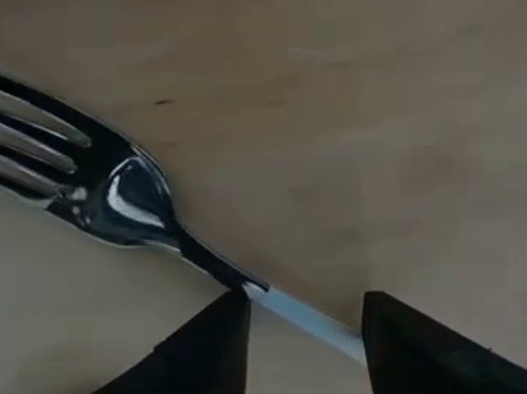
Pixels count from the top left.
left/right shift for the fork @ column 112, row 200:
Left by 39 mm
